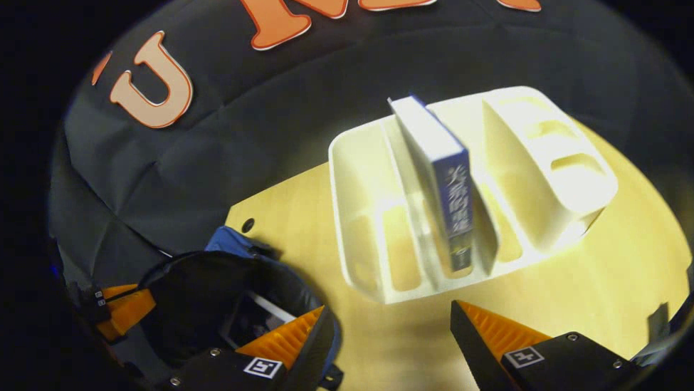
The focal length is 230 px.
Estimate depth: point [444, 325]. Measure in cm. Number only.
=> 24.2
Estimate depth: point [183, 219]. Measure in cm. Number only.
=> 62.5
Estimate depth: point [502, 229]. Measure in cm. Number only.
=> 29.5
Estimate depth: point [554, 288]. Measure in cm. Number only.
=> 19.2
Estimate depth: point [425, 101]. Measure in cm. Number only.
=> 48.6
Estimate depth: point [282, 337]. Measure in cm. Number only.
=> 9.7
